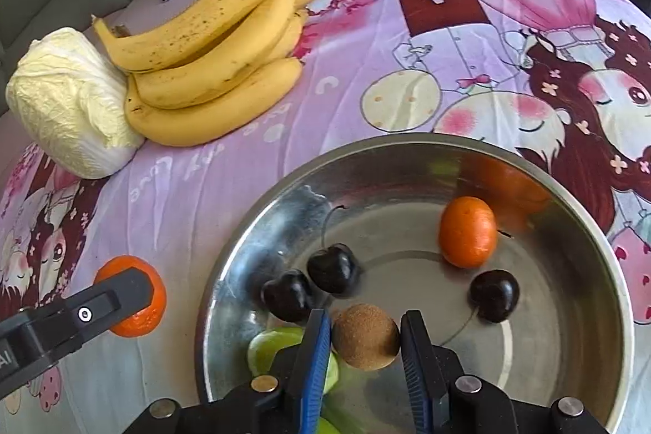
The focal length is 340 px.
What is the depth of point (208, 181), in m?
0.251
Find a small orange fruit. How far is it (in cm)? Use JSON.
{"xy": [468, 231], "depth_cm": 16.3}
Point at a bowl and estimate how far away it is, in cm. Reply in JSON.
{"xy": [566, 205], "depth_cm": 15.5}
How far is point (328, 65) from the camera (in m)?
0.275
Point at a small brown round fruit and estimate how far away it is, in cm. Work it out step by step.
Pixel: (366, 344)
Endpoints: (365, 303), (365, 371)
Size in the image = 371 − 303 = 68 px
Actual size ≈ 2.5 cm
Depth = focal length × actual size ÷ size in the image = 340 × 2.5 ÷ 68 = 12.5 cm
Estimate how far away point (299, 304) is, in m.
0.183
